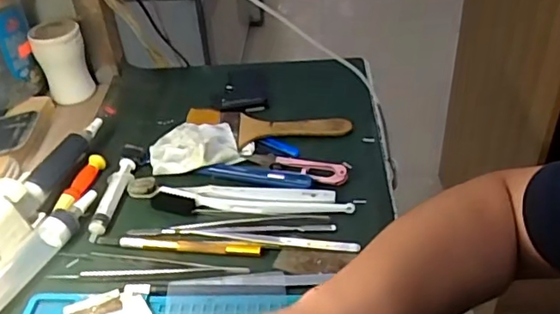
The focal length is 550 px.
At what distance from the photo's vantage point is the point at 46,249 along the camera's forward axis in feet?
1.453

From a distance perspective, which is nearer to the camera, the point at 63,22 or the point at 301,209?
the point at 301,209

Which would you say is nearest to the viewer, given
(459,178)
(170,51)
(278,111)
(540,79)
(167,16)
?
(278,111)

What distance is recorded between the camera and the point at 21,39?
0.575m

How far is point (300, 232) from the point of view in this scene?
0.439 metres

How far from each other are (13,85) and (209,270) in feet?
1.109

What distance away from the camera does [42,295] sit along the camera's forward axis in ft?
1.319

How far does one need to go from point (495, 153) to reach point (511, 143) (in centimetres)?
3.8

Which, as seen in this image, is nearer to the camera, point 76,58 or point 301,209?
point 301,209

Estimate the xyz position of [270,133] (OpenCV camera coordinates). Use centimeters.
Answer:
(-0.9, -2.3, 53.8)

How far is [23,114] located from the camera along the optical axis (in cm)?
56.7

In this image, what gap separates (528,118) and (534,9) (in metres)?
0.173

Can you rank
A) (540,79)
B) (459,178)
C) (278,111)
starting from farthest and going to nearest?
1. (459,178)
2. (540,79)
3. (278,111)

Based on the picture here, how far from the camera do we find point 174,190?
1.563 feet

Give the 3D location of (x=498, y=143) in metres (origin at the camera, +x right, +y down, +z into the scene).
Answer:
(0.379, -0.023, 0.946)

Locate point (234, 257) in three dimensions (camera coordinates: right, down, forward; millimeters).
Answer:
(-35, 78, 422)

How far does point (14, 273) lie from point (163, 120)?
21.8 centimetres

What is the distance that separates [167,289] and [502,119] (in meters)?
0.726

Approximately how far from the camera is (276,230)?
442 mm

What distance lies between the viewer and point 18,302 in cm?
40.0

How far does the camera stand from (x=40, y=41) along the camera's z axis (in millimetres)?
573

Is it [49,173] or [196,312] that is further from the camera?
[49,173]

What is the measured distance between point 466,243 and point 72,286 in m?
0.285
